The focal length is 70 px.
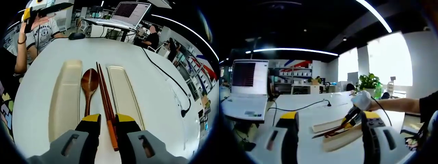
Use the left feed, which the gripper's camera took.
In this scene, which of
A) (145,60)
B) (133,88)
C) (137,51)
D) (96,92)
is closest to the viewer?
(96,92)

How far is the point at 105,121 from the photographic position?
0.386 feet

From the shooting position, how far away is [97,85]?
0.501 feet

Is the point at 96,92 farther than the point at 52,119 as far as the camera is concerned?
Yes

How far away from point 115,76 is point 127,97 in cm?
6.6

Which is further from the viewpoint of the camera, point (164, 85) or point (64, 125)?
point (164, 85)

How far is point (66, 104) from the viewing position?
11.6 centimetres

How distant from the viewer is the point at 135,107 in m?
0.149

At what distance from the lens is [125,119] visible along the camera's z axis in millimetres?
83

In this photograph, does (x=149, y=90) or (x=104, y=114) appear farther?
(x=149, y=90)

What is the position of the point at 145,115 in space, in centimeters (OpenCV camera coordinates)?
(8.6, 7.8, 14.1)

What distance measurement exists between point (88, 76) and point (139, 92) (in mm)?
135

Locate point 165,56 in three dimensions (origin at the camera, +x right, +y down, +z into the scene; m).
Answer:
(2.321, -1.028, 2.115)

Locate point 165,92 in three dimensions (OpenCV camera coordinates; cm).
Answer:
(22.3, 4.0, 21.5)

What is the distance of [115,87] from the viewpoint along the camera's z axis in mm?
173

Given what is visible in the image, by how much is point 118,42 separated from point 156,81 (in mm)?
326

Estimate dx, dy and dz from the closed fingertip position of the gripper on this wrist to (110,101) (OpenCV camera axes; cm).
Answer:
(-0.8, -1.6, 1.7)

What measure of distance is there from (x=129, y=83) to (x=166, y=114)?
6.27 inches

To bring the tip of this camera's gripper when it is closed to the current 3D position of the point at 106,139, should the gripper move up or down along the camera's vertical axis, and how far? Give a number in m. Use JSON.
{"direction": "down", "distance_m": 0.045}

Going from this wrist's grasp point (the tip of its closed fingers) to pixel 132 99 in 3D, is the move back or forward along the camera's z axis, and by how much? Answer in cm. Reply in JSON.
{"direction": "forward", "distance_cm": 3.3}

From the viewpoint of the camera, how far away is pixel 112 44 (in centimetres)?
35.3

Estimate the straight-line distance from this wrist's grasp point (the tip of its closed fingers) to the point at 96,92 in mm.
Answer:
56

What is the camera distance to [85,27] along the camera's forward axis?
1702mm

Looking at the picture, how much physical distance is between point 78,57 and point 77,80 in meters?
0.100

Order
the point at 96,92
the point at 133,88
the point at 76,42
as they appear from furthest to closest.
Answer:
the point at 76,42, the point at 133,88, the point at 96,92

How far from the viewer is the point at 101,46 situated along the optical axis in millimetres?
305

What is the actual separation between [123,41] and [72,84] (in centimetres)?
59.1
